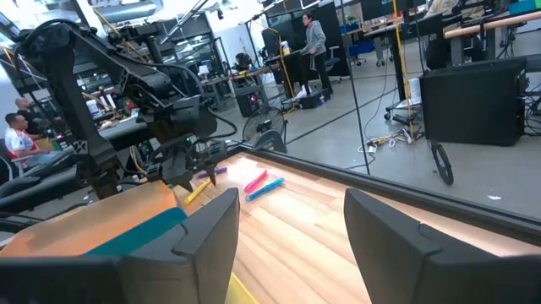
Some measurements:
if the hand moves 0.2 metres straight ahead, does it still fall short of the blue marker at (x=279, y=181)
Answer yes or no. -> yes
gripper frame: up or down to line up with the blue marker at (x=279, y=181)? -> down
